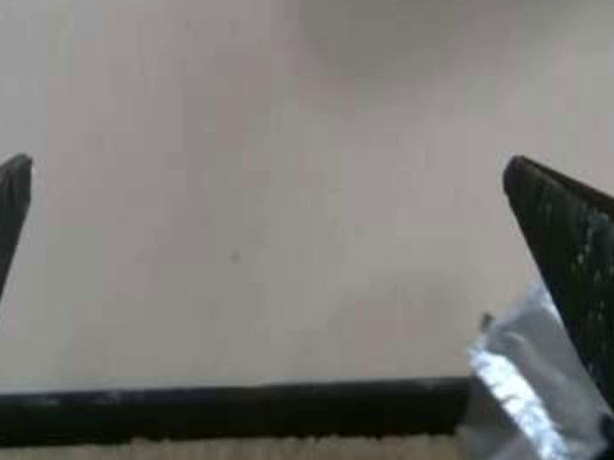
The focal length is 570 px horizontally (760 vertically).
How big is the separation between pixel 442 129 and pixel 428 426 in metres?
0.244

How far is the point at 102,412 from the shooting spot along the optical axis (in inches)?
21.27

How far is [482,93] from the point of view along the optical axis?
0.428m

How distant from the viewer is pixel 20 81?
38.0 centimetres

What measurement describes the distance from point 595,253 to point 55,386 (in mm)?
528

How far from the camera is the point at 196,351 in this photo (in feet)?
1.719

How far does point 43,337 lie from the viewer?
50.0 centimetres

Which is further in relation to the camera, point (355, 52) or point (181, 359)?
point (181, 359)

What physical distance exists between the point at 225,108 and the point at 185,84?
0.032 meters

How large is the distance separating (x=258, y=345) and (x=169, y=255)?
0.111 meters

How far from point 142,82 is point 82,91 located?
1.76 inches

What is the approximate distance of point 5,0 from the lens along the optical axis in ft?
1.153

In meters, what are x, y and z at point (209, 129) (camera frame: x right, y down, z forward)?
(-0.073, -0.056, 0.415)

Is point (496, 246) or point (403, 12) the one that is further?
point (496, 246)

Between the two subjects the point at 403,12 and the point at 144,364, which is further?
the point at 144,364

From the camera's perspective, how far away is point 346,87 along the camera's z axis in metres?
0.412

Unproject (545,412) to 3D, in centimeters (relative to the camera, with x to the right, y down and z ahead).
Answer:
(9.7, 5.6, 25.9)

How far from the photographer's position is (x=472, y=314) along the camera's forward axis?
1.746 feet

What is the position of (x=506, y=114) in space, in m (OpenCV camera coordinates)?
(0.143, -0.065, 0.439)

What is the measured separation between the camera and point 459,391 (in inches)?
22.56

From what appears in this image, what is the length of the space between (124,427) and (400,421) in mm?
265
